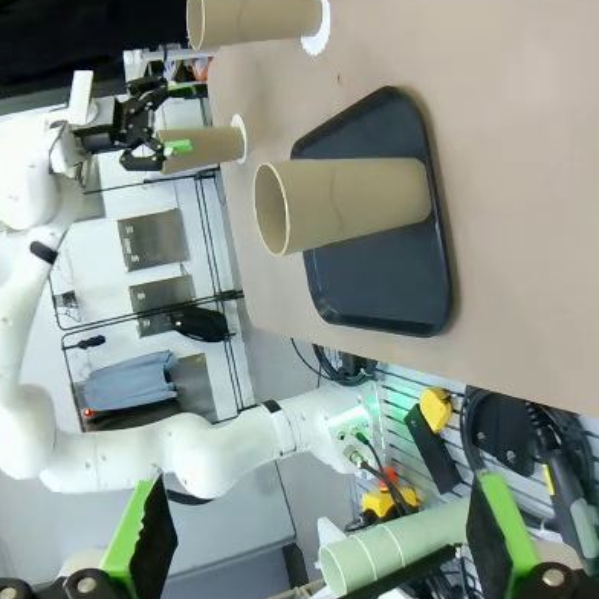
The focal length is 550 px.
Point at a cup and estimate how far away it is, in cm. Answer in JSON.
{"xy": [314, 205], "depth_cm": 45.7}
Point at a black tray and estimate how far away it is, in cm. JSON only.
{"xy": [385, 281], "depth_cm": 64.4}
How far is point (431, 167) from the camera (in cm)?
50.2
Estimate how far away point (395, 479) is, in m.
1.004
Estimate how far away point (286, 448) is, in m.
1.041
